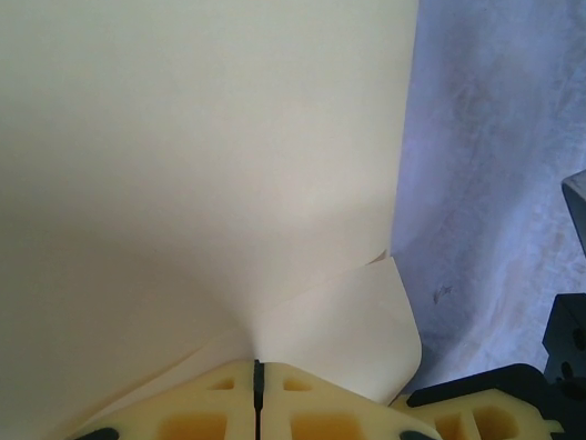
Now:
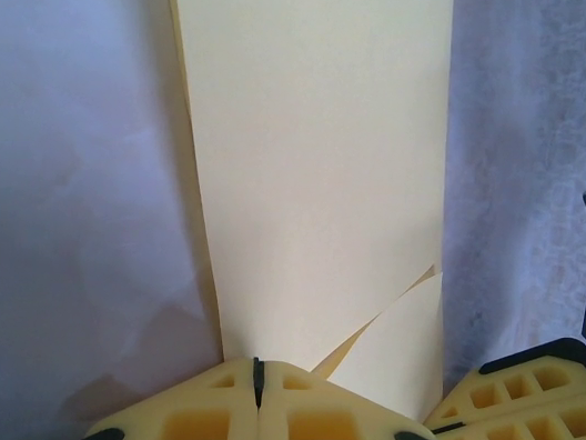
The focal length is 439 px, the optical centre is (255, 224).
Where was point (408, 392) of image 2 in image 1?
hidden
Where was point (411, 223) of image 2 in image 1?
[352, 166]
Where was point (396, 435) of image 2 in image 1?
on the gripper
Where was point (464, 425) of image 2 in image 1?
hidden
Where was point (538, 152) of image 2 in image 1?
[548, 95]
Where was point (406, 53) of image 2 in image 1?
out of view
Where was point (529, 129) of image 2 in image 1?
[539, 63]
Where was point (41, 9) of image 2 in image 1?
out of view
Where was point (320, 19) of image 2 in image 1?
out of view
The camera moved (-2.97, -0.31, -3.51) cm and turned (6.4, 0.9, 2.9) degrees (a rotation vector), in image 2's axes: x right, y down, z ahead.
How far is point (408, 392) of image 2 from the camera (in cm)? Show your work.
Same point in image 1: hidden, so can't triangulate
Estimated depth ≈ 15.5 cm
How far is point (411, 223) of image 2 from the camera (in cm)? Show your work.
Same point in image 1: (352, 166)
Lens distortion: small
Corrected for the turn = (352, 166) rotated by (-6.4, -0.9, -2.9) degrees = (342, 211)
Shift in x = 342 - 411 = -69 px
Pixels from centre = 342 - 255 = 87 px
Depth = (focal length × move right - pixels from centre × move ahead) / shift = (439 × (-2.97) - 87 × (-3.51)) / (-69) = (-1303.83 - (-305.37)) / (-69) = -998.46 / (-69) = 14.5 cm
